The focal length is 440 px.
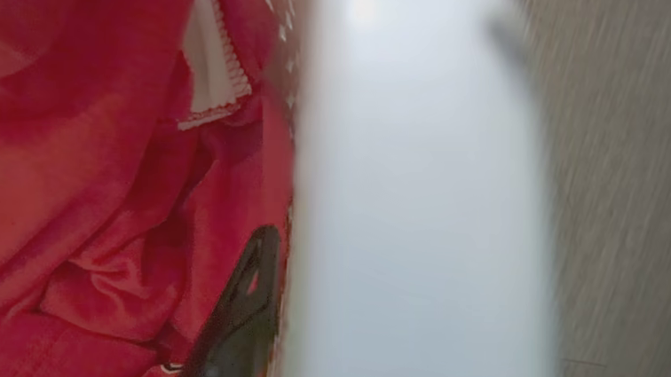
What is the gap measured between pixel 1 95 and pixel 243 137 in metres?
0.07

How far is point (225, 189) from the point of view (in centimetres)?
14.2

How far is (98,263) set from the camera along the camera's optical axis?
123 millimetres

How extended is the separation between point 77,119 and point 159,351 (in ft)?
0.27

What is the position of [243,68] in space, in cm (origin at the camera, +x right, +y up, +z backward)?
(-2.8, 3.7, -13.1)

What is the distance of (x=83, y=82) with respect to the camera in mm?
94

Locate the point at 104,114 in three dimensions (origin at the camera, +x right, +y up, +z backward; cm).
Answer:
(-5.5, 1.8, -9.9)

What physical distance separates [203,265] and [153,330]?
2.7cm

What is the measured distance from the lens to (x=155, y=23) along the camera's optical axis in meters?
0.09

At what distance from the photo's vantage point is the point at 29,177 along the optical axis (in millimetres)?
104

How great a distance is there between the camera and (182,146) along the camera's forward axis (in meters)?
0.14

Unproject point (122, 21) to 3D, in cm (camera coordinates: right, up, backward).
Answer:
(-4.5, 3.5, -8.7)

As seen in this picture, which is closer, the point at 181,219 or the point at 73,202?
the point at 73,202

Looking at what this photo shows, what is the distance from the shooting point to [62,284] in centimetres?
12.9

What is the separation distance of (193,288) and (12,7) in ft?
0.31

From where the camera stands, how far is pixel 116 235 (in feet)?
0.40

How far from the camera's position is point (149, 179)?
0.421 ft

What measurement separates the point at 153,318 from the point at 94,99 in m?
0.07
